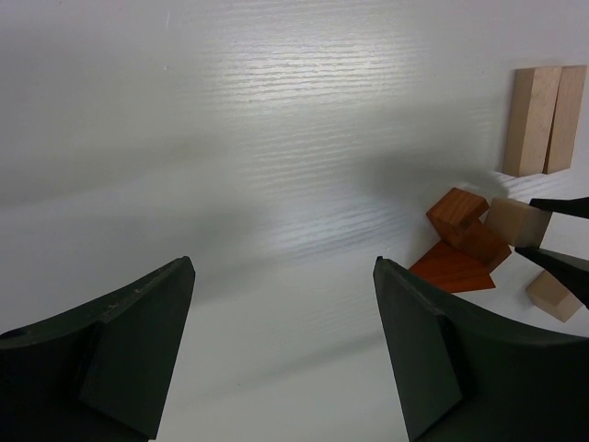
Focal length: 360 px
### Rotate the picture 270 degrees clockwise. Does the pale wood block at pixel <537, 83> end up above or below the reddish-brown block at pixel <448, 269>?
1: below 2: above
2: above

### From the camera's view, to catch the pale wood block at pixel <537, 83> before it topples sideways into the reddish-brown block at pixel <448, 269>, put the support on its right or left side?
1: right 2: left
2: left

